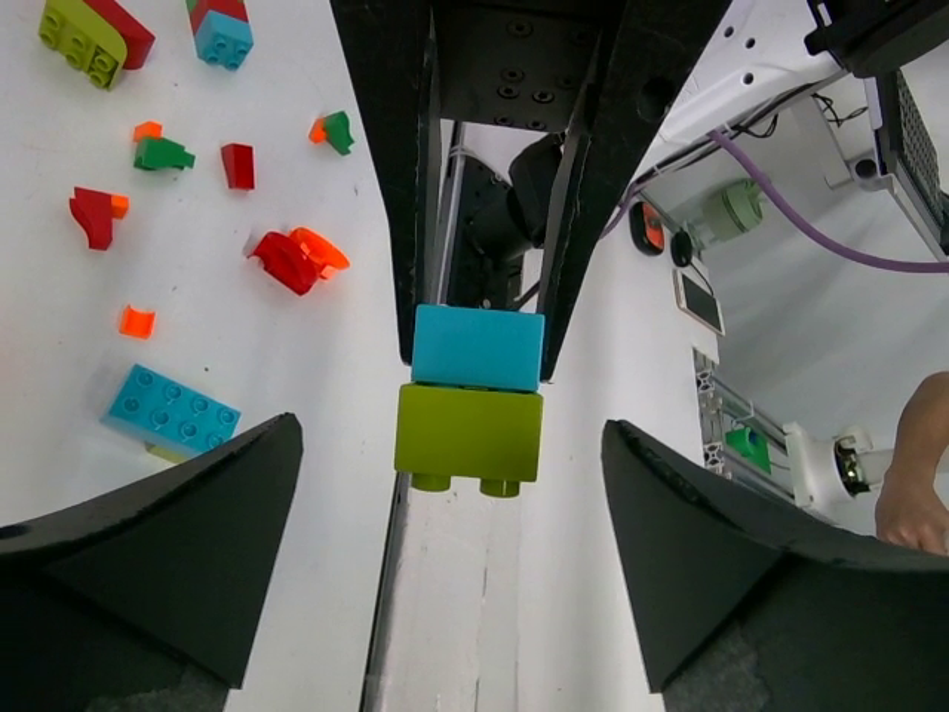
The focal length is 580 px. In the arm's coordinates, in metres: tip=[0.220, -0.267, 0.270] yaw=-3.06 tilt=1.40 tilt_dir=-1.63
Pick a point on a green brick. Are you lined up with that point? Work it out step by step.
Green brick: at (455, 430)
Where the gripper would land if it went straight down: (449, 428)
Error right in the image ≈ -0.006 m
Error up in the image ≈ -0.004 m
Image right, in the arm's axes = (cos(yaw), sin(yaw)) = (cos(-3.06), sin(-3.06)) = (-0.997, -0.082)
Image up, in the arm's axes = (-sin(yaw), cos(yaw)) = (0.082, -0.997)
Move = error right * image right + error up * image up = -0.006 * (-0.997, -0.082) + (-0.004) * (0.082, -0.997) = (0.006, 0.004) m
New position = tip + move = (0.220, -0.267) + (0.006, 0.004) = (0.226, -0.263) m
Distance to move = sqrt(0.006^2 + 0.004^2) = 0.007 m
Lined up (within 0.02 m)? 0.007 < 0.02, so yes
